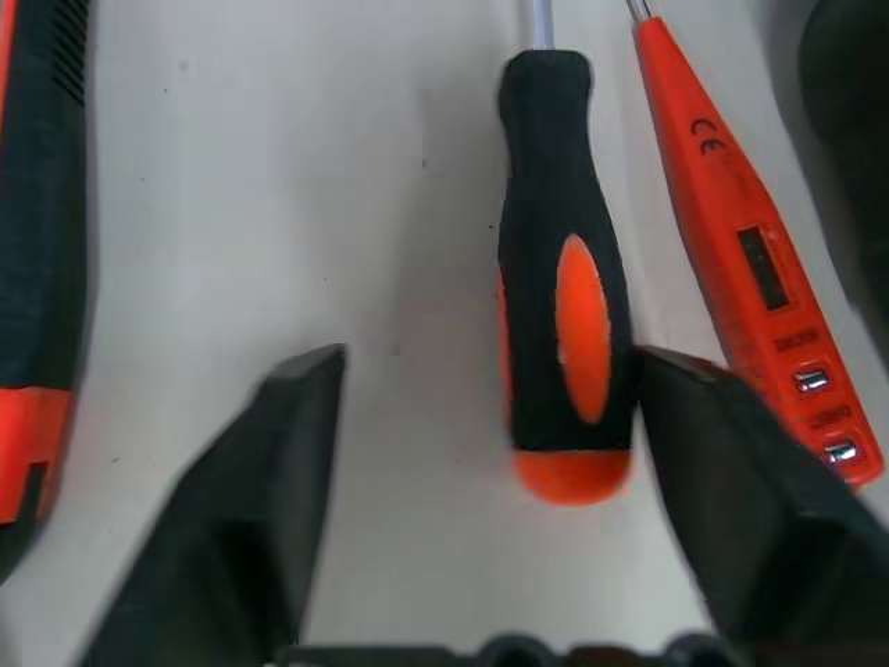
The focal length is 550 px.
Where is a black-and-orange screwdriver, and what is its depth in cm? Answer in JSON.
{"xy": [557, 306], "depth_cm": 9.0}
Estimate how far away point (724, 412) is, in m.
0.075
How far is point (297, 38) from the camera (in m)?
0.125
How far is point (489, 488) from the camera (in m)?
0.104
